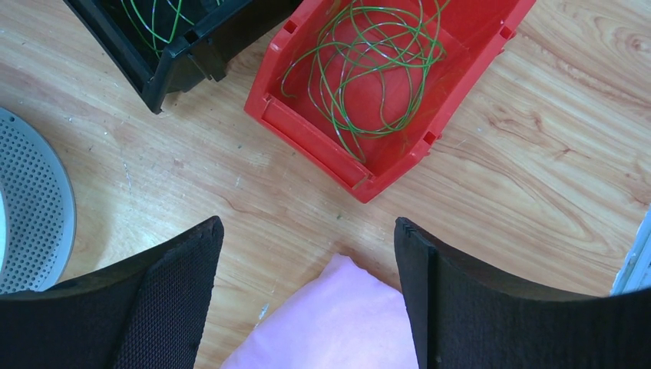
gripper approach distance the grey perforated spool: 8.5 centimeters
lateral correction for the grey perforated spool: Left
